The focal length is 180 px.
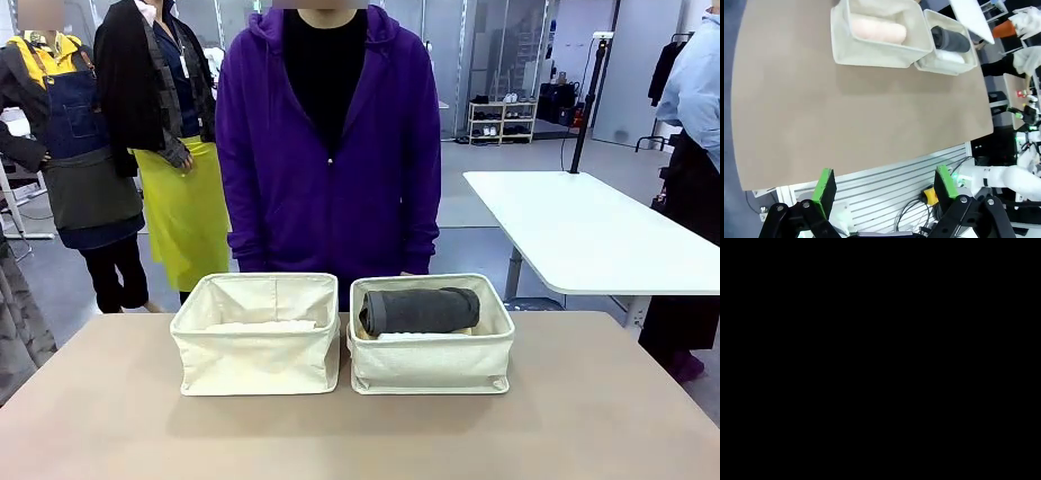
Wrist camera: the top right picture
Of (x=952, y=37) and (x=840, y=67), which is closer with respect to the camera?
(x=840, y=67)

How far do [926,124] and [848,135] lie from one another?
298 millimetres

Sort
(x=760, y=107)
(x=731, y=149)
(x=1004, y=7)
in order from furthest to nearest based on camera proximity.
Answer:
(x=1004, y=7), (x=731, y=149), (x=760, y=107)

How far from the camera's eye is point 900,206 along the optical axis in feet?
2.32

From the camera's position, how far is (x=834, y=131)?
0.46 meters

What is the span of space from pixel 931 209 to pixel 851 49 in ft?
2.57

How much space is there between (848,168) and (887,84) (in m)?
0.28

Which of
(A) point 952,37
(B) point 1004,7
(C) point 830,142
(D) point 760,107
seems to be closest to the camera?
(D) point 760,107

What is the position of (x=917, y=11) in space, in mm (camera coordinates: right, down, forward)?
(126, -392, 547)

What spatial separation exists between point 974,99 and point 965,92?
0.265ft

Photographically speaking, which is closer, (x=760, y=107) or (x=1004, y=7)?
(x=760, y=107)

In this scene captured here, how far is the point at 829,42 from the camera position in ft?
1.60

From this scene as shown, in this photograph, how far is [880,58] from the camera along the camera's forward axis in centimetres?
51.1

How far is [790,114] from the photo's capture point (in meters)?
0.41

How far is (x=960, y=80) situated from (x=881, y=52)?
512 millimetres

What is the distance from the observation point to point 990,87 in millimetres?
2700

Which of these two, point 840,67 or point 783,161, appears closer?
point 783,161

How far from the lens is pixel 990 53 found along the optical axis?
3059 millimetres

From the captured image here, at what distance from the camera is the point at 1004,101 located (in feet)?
5.27

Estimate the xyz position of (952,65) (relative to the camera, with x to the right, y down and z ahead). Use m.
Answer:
(0.272, -0.218, 0.631)

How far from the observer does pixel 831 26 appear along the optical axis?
1.623 ft

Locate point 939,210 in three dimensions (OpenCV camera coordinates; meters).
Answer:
(0.285, 0.436, 0.788)

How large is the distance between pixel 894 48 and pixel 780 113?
0.34 metres
